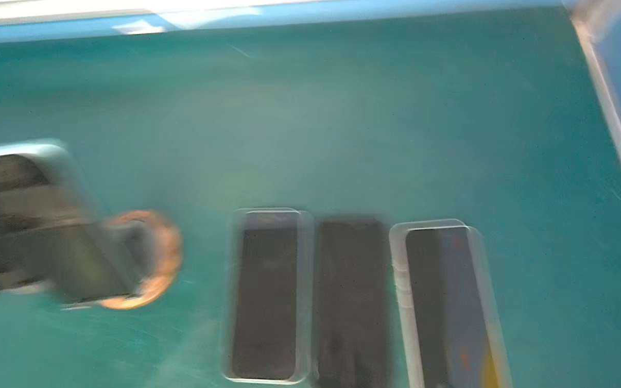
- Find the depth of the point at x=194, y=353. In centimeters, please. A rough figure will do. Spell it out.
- thirty-one centimetres
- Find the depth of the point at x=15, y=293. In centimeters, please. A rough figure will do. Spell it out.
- thirty-four centimetres
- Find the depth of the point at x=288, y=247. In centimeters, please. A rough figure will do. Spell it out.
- thirty-four centimetres
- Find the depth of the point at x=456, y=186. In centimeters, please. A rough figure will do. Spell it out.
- thirty-six centimetres
